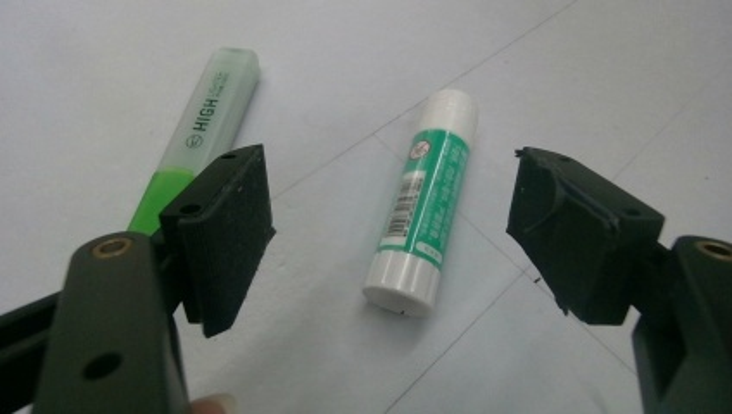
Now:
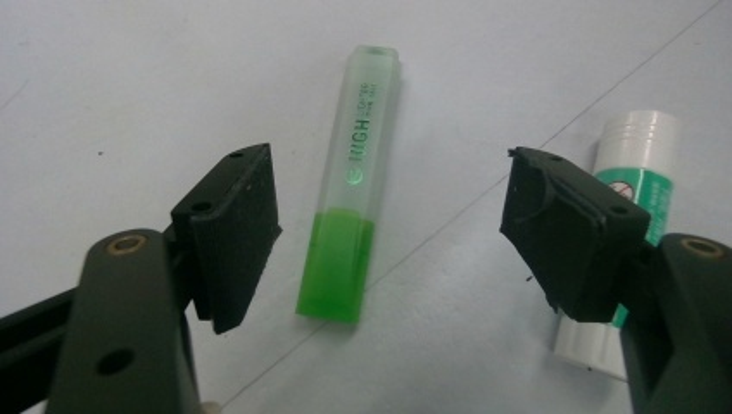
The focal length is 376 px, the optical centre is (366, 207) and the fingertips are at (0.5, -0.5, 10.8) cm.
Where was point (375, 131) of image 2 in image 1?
[222, 108]
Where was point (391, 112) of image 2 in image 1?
[242, 98]
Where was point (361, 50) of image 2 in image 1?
[223, 50]
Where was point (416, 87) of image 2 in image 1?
[274, 85]
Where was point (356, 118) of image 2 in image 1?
[206, 98]
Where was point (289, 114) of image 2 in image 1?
[155, 103]
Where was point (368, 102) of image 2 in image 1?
[220, 86]
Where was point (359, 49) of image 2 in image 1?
[222, 49]
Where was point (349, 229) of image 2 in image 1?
[180, 184]
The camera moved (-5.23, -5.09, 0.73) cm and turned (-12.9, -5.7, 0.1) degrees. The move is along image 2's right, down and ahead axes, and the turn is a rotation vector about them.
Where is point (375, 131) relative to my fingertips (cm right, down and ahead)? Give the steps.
Match in image 1: (222, 108)
Lens distortion: small
With the camera's turn undone = (222, 108) rotated by (12.9, 5.7, -0.1) degrees = (253, 16)
Shift in x = 253 − 375 = -122 px
Pixels from centre = 253 − 366 = -113 px
Depth = (focal length × move right − pixels from centre × move ahead) ÷ shift = (376 × (-5.23) − (-113) × 0.73) ÷ (-122) = (-1966.48 − (-82.49)) ÷ (-122) = -1883.99 ÷ (-122) = 15.4 cm
Right of the camera = (x − centre x) × depth ÷ focal length = (375 − 366) × 15.4 ÷ 376 = 0.4 cm
Down from the camera = (y − centre y) × depth ÷ focal length = (131 − 207) × 15.4 ÷ 376 = -3.1 cm
Offset = (right, down, depth) − fingertips = (0.4, -3.1, 15.4) − (0.5, -0.5, 10.8) = (-0.1, -2.6, 4.6) cm
Between the fingers? no
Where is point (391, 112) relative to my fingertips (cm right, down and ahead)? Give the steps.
Match in image 1: (242, 98)
Lens distortion: small
With the camera's turn undone = (242, 98) rotated by (12.9, 5.7, -0.1) degrees = (272, 3)
Shift in x = 272 − 391 = -119 px
Pixels from centre = 272 − 366 = -94 px
Depth = (focal length × move right − pixels from centre × move ahead) ÷ shift = (376 × (-5.23) − (-94) × 0.73) ÷ (-119) = (-1966.48 − (-68.62)) ÷ (-119) = -1897.86 ÷ (-119) = 15.9 cm
Right of the camera = (x − centre x) × depth ÷ focal length = (391 − 366) × 15.9 ÷ 376 = 1.1 cm
Down from the camera = (y − centre y) × depth ÷ focal length = (112 − 207) × 15.9 ÷ 376 = -4.0 cm
Offset = (right, down, depth) − fingertips = (1.1, -4.0, 15.9) − (0.5, -0.5, 10.8) = (0.6, -3.5, 5.1) cm
Between the fingers? no
